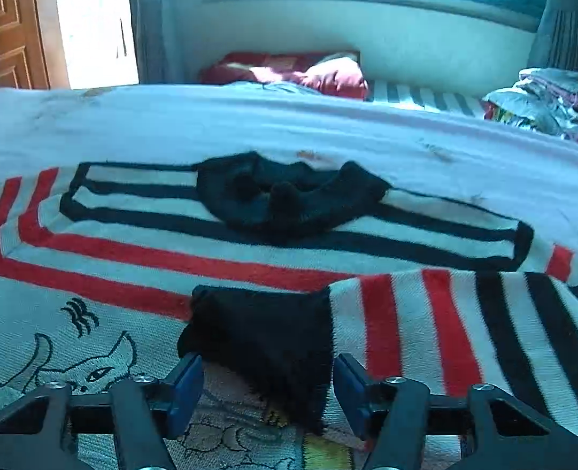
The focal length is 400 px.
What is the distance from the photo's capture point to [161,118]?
0.478 metres

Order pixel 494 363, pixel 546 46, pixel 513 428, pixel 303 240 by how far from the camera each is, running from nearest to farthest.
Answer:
pixel 513 428, pixel 494 363, pixel 303 240, pixel 546 46

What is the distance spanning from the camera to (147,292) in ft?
0.770

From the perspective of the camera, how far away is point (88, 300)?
226 millimetres

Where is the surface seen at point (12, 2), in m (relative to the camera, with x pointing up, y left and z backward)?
(1.472, 1.646, -1.689)

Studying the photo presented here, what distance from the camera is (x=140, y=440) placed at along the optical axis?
0.206ft

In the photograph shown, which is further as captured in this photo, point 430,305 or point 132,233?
point 132,233

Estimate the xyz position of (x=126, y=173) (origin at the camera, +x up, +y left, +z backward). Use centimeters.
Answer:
(6.0, 15.1, -35.0)

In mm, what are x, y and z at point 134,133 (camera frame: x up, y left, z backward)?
(123, 183, -442)

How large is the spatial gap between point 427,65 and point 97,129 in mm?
1685

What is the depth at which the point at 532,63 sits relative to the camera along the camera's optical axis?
1.511 meters

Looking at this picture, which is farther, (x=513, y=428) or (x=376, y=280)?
(x=376, y=280)

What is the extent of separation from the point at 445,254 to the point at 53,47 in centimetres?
284.0

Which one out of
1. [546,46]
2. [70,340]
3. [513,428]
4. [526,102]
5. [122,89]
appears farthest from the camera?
[546,46]

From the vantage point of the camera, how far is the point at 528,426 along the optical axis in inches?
2.59

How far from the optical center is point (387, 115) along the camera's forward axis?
0.481 metres

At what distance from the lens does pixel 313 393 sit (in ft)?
0.540

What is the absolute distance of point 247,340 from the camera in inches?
7.20

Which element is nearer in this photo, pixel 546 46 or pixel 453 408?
pixel 453 408

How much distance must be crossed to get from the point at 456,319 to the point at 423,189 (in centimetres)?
16.4

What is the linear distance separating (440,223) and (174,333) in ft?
0.677

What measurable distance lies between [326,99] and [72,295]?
42.3 centimetres

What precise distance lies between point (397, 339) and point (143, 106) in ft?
1.570
